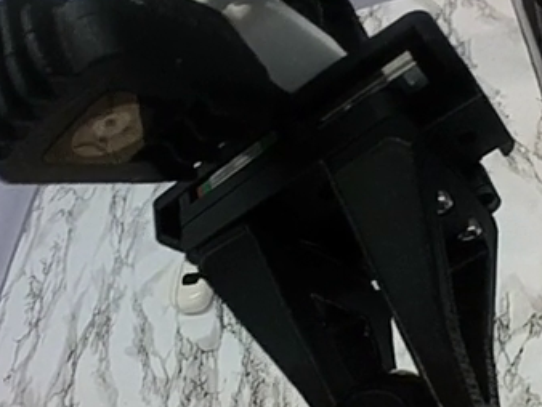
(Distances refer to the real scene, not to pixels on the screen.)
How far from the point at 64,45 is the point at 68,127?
15 millimetres

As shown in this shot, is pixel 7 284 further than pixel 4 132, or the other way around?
pixel 7 284

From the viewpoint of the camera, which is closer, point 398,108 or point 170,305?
point 398,108

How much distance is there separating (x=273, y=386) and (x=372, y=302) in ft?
0.952

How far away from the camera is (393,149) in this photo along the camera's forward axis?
116mm

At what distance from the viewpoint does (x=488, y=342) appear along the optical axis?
0.129 meters

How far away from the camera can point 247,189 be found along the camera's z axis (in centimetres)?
13.8

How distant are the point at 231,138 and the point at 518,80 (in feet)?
1.466

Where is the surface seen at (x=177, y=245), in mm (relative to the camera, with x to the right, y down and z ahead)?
(-28, 12, 157)

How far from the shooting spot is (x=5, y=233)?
761 millimetres

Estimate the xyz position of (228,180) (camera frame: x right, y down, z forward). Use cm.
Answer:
(-1.1, -0.6, 14.4)

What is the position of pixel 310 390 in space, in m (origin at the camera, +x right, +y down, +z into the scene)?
(0.009, 0.043, 0.121)

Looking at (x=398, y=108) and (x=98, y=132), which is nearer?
(x=98, y=132)

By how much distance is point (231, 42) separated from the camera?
9.3cm

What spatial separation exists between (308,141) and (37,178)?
68 millimetres

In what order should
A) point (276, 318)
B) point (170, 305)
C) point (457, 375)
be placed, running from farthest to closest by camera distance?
point (170, 305)
point (276, 318)
point (457, 375)

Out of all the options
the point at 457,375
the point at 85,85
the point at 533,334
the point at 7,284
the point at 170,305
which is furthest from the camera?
the point at 7,284

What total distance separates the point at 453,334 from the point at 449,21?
0.533m

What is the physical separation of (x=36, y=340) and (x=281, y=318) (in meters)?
0.574

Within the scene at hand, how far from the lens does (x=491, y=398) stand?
113mm

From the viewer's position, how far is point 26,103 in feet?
0.230

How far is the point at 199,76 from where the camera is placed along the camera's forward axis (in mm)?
86

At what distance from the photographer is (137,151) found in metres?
0.096
